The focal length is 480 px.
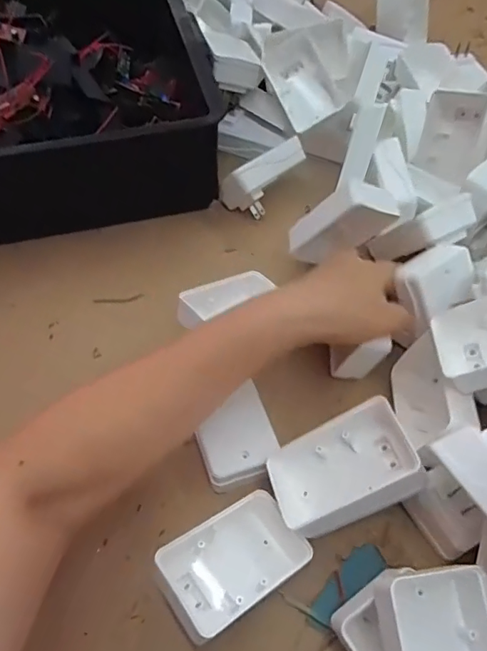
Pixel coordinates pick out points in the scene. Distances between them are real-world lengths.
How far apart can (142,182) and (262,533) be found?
1.146ft

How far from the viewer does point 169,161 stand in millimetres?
469

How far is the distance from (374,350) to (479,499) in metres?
0.140

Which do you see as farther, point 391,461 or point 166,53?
point 166,53

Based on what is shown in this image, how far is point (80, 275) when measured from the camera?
18.54 inches

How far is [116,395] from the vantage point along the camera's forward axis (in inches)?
10.50

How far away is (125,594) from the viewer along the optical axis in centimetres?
29.8

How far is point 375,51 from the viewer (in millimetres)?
523

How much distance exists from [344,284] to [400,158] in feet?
0.631

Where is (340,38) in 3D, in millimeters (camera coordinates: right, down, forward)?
(102, -302, 545)

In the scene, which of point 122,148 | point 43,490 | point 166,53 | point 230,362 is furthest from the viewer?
point 166,53

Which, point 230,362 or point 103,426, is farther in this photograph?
point 230,362

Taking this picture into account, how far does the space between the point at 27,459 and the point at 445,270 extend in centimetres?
30.5

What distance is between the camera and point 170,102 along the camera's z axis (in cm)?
58.9

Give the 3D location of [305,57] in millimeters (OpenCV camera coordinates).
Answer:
(67, -288, 554)

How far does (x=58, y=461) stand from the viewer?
246mm

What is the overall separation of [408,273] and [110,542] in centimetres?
28.7

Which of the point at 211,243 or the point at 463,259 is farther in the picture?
the point at 211,243

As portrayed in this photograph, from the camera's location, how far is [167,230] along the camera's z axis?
0.511m

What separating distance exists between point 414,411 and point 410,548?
0.102 m

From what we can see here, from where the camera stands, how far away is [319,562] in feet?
1.031

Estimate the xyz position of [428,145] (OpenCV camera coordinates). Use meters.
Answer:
(0.174, -0.168, 0.477)

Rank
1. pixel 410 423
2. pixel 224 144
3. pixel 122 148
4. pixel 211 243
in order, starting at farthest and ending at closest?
pixel 224 144 > pixel 211 243 > pixel 122 148 > pixel 410 423
